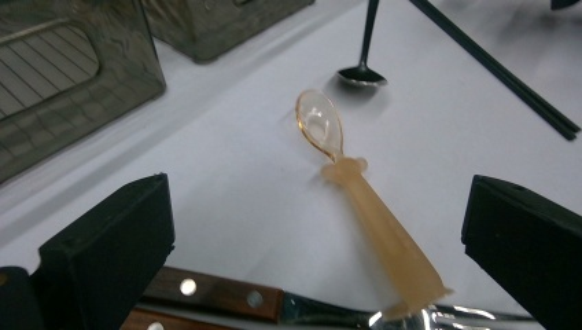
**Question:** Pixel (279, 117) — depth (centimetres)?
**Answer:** 19.1 cm

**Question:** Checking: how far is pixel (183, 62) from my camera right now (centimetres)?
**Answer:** 21.8 cm

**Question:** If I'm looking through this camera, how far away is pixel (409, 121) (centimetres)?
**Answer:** 19.7 cm

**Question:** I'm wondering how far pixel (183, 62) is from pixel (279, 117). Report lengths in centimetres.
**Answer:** 8.9 cm

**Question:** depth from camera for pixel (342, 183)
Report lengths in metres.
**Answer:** 0.156 m

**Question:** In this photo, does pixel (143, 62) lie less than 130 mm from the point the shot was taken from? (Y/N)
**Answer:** N

